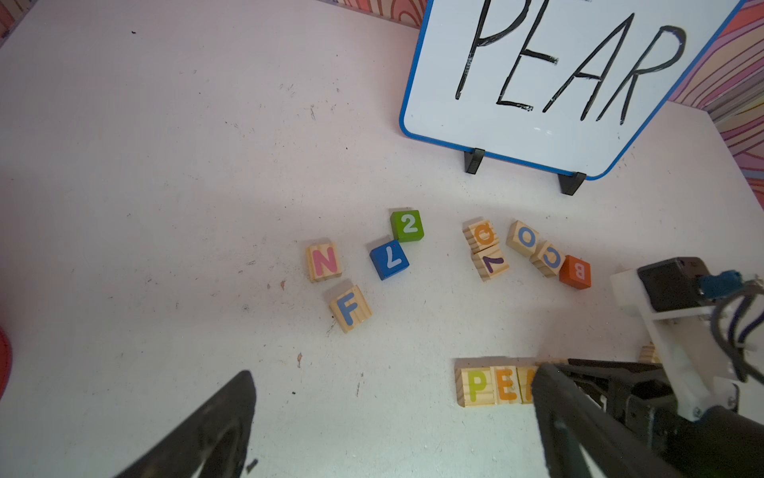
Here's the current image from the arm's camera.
Projected onto the approach axis, the distance from the fingertips to the block seen at 404,220 comes to 199 mm.
The lateral move that lines the hand up with the block seen at 404,220 is 23 mm right.
